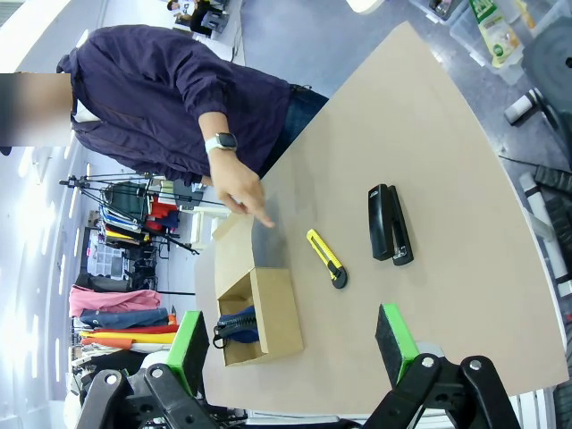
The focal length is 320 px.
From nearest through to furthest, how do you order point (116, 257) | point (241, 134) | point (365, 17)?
point (241, 134) < point (365, 17) < point (116, 257)

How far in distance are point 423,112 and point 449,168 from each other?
0.102 m

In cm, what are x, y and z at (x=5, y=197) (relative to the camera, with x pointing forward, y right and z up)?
(295.8, -352.5, 28.6)

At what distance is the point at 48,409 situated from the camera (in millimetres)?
4026

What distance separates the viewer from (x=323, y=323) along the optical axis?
58.6 centimetres

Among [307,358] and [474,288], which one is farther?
[307,358]

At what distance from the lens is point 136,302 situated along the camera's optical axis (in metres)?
2.130

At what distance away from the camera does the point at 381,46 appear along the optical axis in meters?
0.518

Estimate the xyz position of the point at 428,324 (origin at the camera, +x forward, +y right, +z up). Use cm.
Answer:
(39.4, 19.1, -14.1)

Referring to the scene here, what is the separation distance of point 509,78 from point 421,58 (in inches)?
32.11

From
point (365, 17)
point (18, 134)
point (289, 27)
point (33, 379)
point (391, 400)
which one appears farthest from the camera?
point (33, 379)

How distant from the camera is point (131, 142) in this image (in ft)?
2.483

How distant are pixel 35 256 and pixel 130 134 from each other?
4.981m

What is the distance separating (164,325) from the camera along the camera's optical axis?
6.691ft

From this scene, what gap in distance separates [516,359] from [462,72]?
1.239m

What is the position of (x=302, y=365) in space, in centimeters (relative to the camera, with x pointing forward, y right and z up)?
(62.3, 3.2, -29.7)

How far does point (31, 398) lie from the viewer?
3.333 metres

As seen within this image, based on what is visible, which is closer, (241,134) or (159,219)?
(241,134)

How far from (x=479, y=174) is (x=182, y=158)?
2.283 feet

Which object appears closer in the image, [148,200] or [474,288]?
[474,288]

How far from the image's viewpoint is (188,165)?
2.738ft

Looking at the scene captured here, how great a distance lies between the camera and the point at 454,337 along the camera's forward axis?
0.357 m

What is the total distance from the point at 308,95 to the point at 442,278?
0.708 meters
